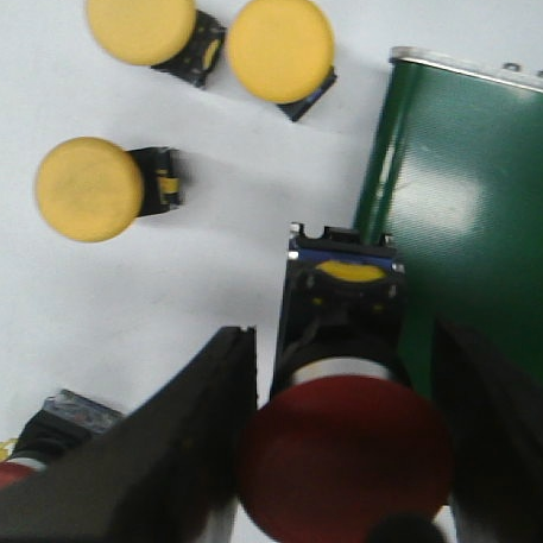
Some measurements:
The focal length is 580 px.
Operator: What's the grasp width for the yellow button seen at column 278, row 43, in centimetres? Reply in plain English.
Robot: Something like 3.7cm.
